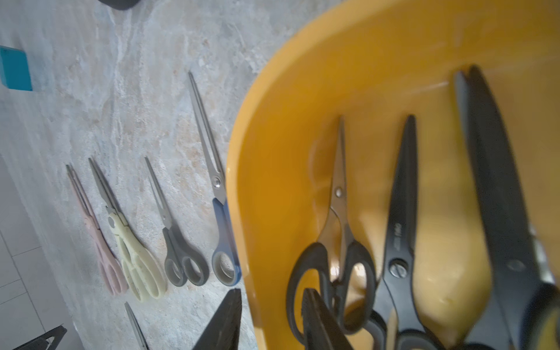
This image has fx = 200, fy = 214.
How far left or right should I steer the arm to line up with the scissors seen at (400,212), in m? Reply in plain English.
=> The arm's lateral step to align the jaws with the scissors seen at (400,212) is 0.069 metres right.
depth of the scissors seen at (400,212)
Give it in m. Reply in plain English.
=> Looking through the camera, the scissors seen at (400,212) are about 0.109 metres away.
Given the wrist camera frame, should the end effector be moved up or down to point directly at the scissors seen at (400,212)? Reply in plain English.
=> In the wrist camera frame, the gripper points at the scissors seen at (400,212) by going up.
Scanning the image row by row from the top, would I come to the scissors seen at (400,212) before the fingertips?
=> Yes.
